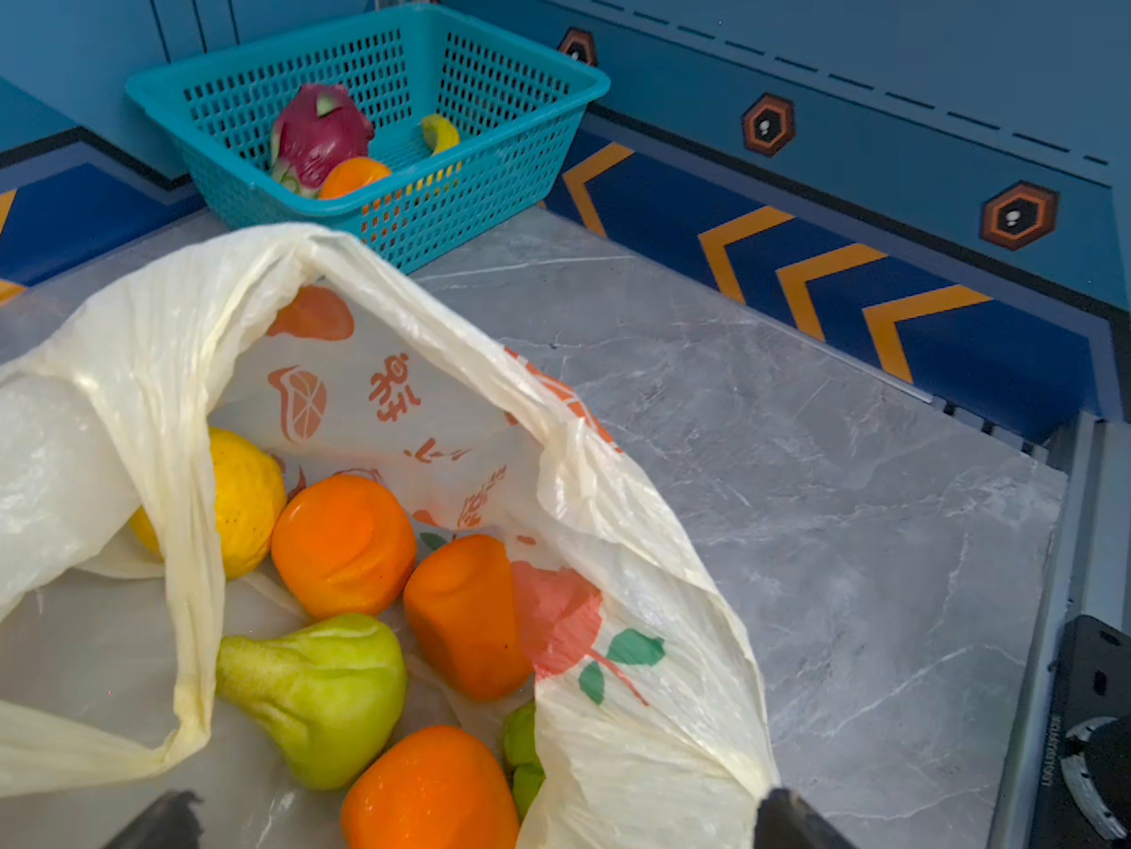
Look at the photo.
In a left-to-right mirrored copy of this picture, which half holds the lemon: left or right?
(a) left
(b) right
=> (b) right
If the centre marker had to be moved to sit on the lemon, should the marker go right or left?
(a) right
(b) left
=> (b) left
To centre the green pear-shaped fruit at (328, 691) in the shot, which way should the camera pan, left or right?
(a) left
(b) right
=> (a) left
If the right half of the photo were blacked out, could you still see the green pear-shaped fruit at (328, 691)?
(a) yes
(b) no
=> (a) yes
